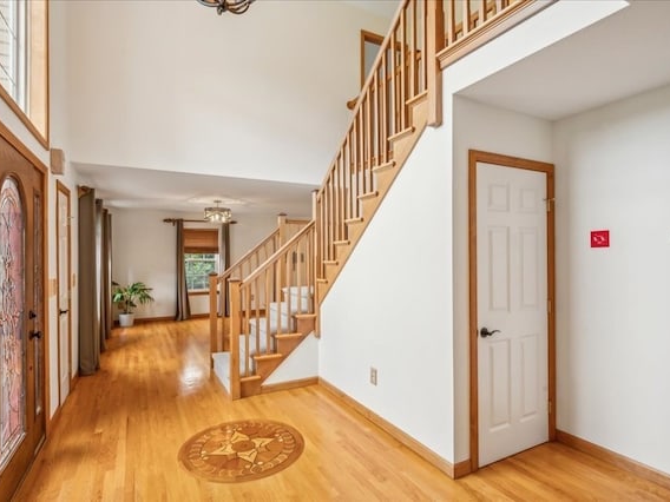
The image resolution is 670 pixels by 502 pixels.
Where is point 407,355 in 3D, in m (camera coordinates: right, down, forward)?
(0.52, 0.76, 2.69)

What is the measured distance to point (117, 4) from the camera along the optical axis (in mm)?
3778

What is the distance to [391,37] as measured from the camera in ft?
9.37

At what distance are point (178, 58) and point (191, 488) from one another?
161 inches

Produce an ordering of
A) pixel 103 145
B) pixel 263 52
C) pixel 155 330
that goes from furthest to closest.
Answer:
1. pixel 155 330
2. pixel 263 52
3. pixel 103 145

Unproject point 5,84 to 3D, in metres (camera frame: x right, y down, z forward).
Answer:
(-2.10, -1.06, 2.30)

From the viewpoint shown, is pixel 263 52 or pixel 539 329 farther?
pixel 263 52

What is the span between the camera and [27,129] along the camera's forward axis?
232 centimetres

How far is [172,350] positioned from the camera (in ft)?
17.6

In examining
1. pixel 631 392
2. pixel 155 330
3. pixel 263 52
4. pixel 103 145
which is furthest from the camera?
pixel 155 330

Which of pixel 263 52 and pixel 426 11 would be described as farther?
pixel 263 52

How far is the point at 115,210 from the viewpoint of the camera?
745 cm

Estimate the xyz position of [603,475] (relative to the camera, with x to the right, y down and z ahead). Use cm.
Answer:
(164, 138, 230)

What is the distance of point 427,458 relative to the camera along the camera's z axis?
2456 millimetres

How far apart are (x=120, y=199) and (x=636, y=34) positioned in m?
6.61

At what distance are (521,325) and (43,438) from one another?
137 inches

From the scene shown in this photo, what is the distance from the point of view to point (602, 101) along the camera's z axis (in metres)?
2.39

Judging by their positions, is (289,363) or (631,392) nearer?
(631,392)

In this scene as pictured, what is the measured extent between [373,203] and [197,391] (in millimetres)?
2587

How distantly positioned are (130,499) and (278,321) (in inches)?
76.4

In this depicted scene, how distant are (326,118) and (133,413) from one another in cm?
398

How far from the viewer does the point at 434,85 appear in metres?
2.32

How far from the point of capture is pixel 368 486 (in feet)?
7.27
